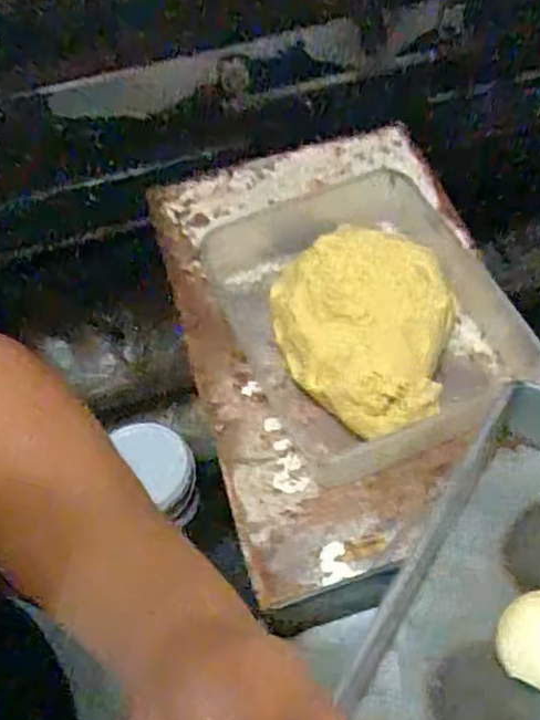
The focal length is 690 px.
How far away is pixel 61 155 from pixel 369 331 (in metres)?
0.61

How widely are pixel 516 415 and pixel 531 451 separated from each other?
35mm

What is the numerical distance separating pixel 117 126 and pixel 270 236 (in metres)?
0.32

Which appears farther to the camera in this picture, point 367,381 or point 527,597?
point 367,381

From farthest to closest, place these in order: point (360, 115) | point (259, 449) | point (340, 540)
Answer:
point (360, 115)
point (259, 449)
point (340, 540)

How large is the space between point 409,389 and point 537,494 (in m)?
0.24

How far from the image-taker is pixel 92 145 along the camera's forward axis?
114.2 centimetres

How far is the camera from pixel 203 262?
957 millimetres

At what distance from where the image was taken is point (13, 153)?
111.2 cm

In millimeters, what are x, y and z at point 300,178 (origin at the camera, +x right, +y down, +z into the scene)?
(48, -256, 1058)

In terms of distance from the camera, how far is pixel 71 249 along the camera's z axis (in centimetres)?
105.3

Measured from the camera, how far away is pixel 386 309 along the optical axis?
79.6 centimetres

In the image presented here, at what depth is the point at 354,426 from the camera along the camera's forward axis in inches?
28.79

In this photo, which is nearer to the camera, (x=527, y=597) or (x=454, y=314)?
(x=527, y=597)

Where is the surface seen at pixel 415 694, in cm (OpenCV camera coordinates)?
(9.6, 21.9, 41.8)

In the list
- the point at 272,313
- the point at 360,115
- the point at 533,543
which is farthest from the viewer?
the point at 360,115

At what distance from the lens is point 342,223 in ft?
3.09

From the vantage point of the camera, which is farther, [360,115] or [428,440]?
[360,115]

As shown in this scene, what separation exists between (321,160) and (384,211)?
0.19 m

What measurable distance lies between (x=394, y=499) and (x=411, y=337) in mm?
182

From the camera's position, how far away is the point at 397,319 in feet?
2.59

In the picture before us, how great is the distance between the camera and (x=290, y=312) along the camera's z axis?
0.82 m

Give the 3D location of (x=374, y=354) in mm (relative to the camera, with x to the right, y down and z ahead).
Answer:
(113, -4, 742)
